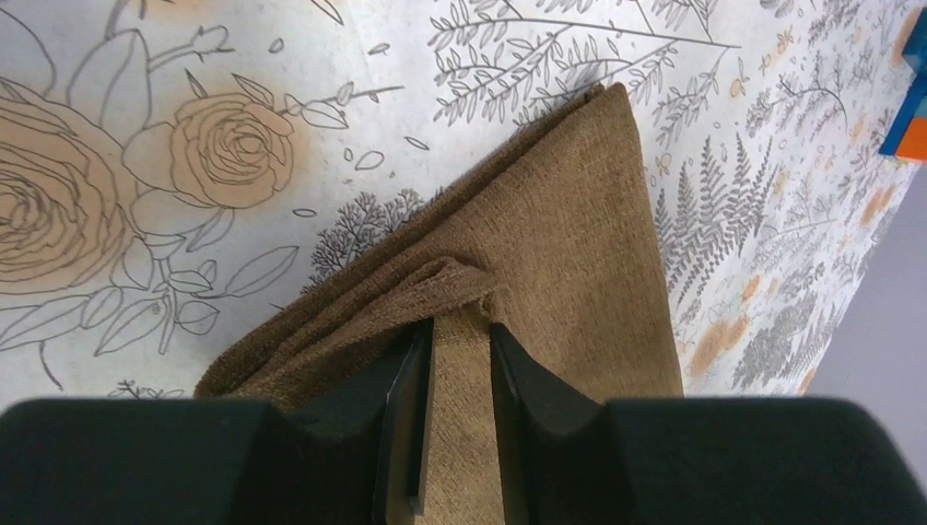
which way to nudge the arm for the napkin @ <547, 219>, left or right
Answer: Right.
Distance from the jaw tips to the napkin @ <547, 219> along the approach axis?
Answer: 3.5 centimetres.
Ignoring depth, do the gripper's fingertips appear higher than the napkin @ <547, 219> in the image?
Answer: No.
